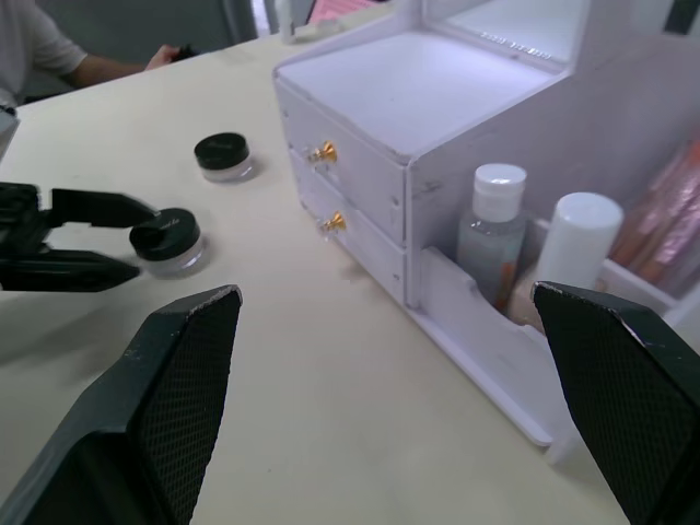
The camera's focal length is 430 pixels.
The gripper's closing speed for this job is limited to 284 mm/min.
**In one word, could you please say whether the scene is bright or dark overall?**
Bright

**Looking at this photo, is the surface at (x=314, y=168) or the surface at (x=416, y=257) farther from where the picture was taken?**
The surface at (x=314, y=168)

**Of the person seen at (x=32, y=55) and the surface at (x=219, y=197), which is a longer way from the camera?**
The person seen at (x=32, y=55)

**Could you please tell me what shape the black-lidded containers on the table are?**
Short and cylindrical

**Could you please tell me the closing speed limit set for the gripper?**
The gripper's closing speed is limited to 284 mm/min.

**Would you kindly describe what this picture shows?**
A gripper's dark jaws frame a pale table with two small black-lidded jars, another black gripper reaching toward one of them, and a white organizer with drawers and bottles, while a person sits in the background.

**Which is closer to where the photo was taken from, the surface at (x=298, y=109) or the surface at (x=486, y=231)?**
The surface at (x=486, y=231)

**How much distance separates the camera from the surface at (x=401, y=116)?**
22.4 centimetres

